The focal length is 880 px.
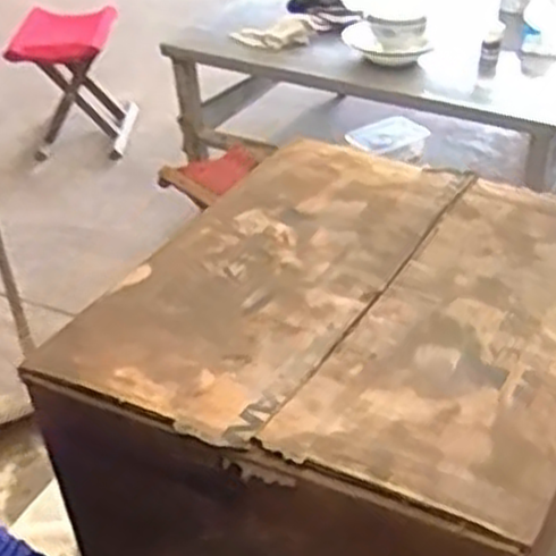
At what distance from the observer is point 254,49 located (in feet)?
6.277

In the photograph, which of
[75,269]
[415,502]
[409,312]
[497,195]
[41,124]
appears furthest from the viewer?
[41,124]

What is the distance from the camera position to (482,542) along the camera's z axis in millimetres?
334

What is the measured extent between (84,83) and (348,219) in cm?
216.8

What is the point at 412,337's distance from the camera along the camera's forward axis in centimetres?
43.7

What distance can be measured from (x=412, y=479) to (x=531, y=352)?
4.16 inches

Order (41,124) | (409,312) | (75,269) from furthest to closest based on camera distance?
(41,124)
(75,269)
(409,312)

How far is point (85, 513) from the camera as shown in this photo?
0.479 m

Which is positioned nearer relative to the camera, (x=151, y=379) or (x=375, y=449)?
(x=375, y=449)

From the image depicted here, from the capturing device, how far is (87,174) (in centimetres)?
246.2

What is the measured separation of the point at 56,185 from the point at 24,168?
0.326 ft

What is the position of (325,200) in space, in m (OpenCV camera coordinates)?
(0.030, -0.047, 0.546)

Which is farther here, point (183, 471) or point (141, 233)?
point (141, 233)

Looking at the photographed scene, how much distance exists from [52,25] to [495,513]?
90.77 inches

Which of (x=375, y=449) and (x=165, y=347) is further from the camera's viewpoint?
(x=165, y=347)

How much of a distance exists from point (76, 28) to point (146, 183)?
1.437 feet

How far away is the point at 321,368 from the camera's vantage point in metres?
0.420

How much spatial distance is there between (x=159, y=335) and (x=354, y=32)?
1507 mm

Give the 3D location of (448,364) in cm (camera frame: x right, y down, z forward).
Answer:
(8.3, 4.2, 41.9)

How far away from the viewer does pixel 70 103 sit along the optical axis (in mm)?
2479

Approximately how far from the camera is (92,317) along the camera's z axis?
0.457 meters

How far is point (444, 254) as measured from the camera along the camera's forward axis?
0.491 meters

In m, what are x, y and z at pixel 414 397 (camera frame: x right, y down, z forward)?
(0.063, 0.056, 0.401)
